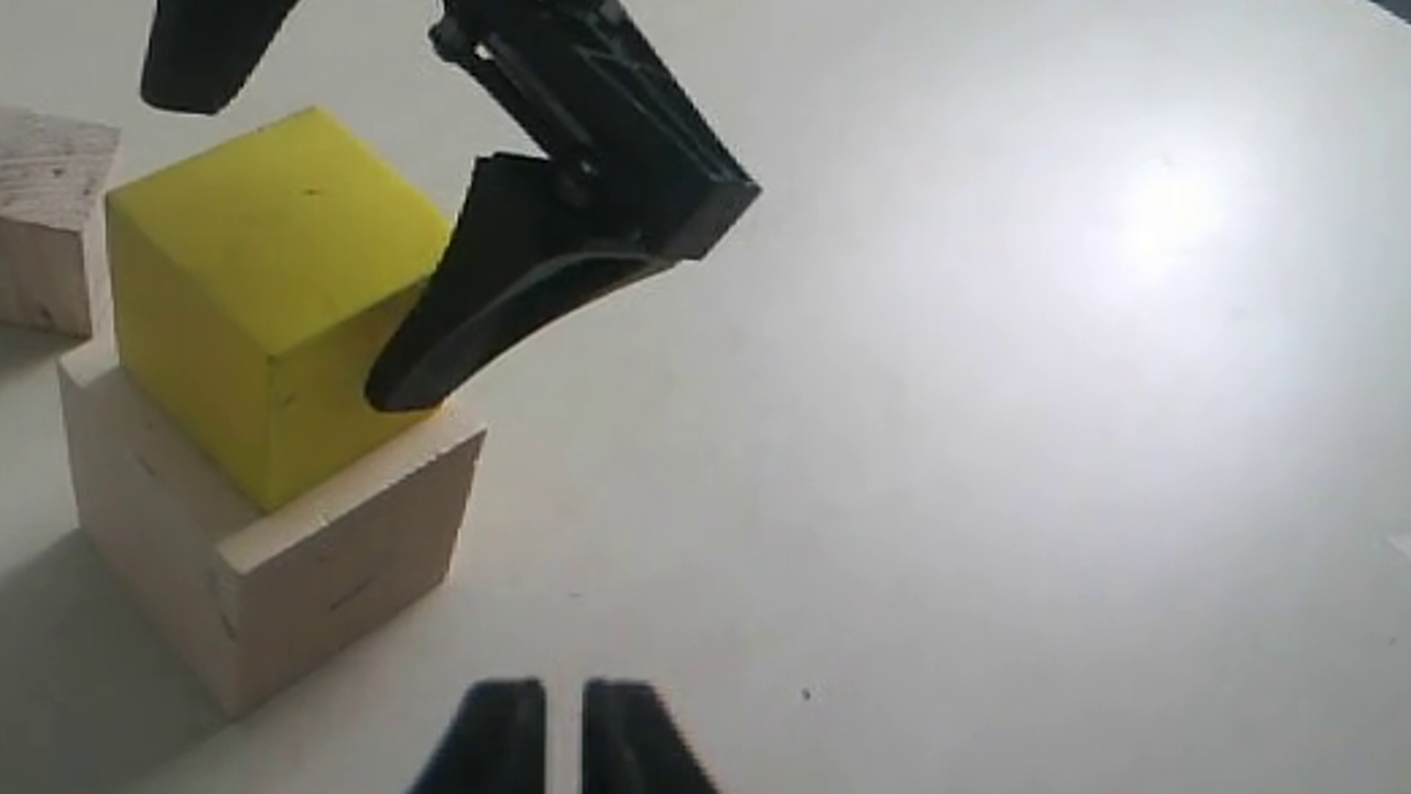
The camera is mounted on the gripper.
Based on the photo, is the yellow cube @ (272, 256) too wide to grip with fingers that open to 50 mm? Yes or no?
yes

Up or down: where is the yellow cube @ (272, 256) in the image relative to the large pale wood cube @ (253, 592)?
up

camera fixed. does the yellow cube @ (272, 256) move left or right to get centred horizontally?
right

